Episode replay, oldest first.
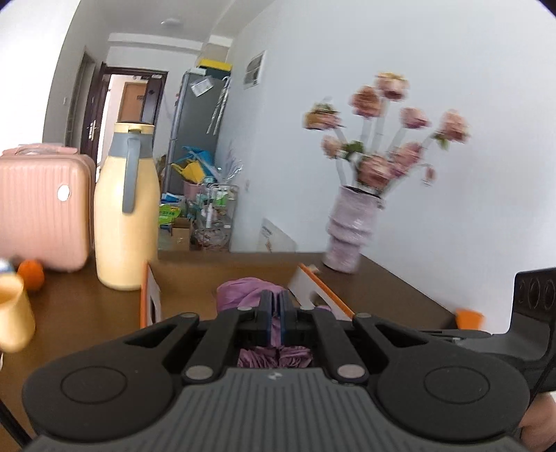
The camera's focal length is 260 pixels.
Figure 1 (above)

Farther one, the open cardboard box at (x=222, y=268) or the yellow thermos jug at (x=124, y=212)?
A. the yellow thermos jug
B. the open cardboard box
B. the open cardboard box
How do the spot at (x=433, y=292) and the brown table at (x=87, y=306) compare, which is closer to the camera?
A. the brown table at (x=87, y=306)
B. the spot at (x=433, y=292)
A. the brown table at (x=87, y=306)
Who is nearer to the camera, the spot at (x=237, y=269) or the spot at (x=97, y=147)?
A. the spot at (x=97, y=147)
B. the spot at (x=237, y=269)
B. the spot at (x=237, y=269)
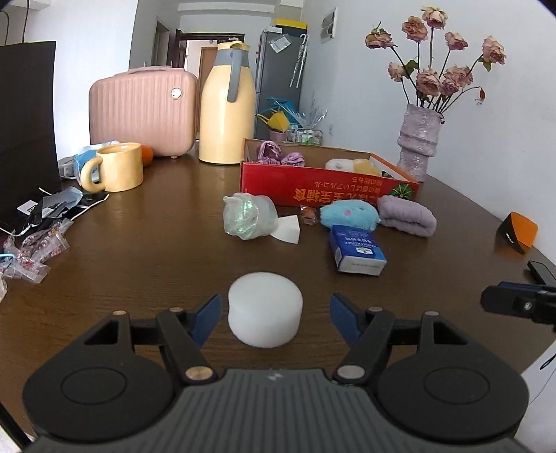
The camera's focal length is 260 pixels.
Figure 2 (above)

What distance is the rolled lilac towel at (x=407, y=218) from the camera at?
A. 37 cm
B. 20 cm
A. 37 cm
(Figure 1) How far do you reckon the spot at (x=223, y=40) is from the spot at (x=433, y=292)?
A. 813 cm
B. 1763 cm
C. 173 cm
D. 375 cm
D. 375 cm
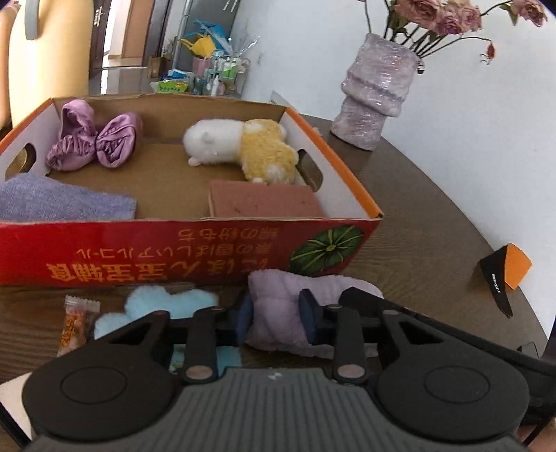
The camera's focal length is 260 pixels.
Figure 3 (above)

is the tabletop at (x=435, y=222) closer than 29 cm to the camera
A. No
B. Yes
A. No
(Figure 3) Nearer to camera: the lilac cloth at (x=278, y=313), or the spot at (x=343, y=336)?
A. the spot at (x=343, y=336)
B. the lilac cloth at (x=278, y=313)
A. the spot at (x=343, y=336)
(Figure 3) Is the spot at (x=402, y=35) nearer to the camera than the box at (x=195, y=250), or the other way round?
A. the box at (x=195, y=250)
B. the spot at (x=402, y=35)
A. the box at (x=195, y=250)
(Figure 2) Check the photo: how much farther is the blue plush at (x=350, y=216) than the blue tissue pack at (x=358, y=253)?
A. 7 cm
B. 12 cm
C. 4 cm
A. 7 cm
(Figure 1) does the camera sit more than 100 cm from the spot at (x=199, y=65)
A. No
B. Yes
B. Yes
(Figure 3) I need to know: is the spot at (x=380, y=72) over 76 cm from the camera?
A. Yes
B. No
B. No
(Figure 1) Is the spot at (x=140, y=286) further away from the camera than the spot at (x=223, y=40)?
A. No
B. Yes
A. No
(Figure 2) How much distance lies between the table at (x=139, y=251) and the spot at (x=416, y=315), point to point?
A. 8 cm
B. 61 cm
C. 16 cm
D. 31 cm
D. 31 cm
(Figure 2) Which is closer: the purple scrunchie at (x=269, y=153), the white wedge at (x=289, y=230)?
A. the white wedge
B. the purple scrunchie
A. the white wedge
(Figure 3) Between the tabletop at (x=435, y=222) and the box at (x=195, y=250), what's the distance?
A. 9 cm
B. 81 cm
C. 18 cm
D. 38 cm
D. 38 cm
